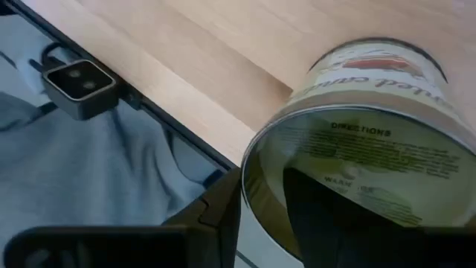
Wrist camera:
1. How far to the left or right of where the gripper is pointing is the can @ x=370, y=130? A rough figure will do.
That's 3 centimeters right.
